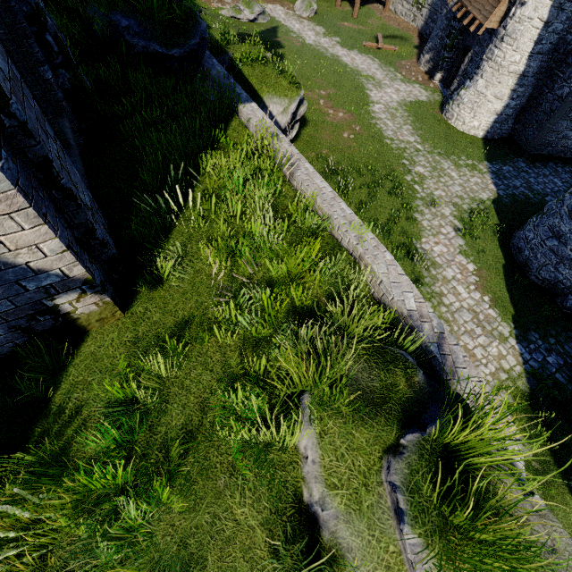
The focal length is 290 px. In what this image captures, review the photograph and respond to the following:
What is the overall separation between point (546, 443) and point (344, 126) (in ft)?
56.8

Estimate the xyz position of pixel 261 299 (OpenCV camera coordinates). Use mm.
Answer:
(-393, 222, 4574)

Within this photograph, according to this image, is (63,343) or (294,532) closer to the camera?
(294,532)

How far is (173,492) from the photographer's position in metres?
3.15

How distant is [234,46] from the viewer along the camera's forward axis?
42.7 feet

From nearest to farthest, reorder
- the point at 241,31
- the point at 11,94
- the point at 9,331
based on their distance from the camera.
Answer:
1. the point at 11,94
2. the point at 9,331
3. the point at 241,31

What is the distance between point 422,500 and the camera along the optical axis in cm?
259

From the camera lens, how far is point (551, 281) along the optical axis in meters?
11.5

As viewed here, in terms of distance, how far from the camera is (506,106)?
16766 mm

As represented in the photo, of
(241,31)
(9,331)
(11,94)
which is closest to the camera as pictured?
(11,94)

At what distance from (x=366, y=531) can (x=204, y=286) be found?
12.0 feet

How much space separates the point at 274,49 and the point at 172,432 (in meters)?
27.8

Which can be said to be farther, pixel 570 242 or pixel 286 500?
pixel 570 242

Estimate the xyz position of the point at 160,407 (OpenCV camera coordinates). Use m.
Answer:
(-1.58, 1.54, 3.60)

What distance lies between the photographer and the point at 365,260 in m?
5.38

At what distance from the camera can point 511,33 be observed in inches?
577

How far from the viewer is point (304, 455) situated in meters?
3.31

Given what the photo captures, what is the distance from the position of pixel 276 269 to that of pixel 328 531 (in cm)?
349

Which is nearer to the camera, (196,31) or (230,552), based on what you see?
(230,552)

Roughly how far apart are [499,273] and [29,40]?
15350 millimetres

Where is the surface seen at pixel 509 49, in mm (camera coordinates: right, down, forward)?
(11718, -12373, 14969)

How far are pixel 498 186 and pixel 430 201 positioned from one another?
14.9ft

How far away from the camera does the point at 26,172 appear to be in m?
2.57
